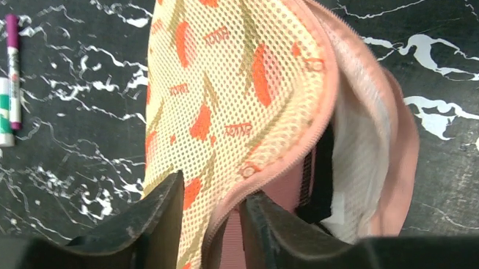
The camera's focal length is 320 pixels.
Sighting down the gripper, is the bag at pixel (266, 73) within 3cm of that line? Answer yes or no. Answer: no
How far must I push the gripper forward so the fingertips line up with the bag at pixel (266, 73)? [centimetres] Roughly is fine. Answer: The bag at pixel (266, 73) lies ahead of the gripper tips, along the gripper axis, by 3cm.
Could you tell me how far to the left or right the magenta marker at pixel (11, 19) is from the fingers? [centimetres] Roughly is fine. Answer: The TCP must translate sideways to align with the magenta marker at pixel (11, 19), by 25cm left.
What is the current distance between the fingertips and the green-and-white marker at pixel (1, 84)? [centimetres] Roughly is fine. Answer: Measured at the fingertips, my distance to the green-and-white marker at pixel (1, 84) is 35cm.
How far forward, along the gripper's axis, is the magenta marker at pixel (11, 19) from the tips of the jaws? [centimetres] Roughly is fine. Answer: To be level with the magenta marker at pixel (11, 19), the gripper must still advance 28cm.
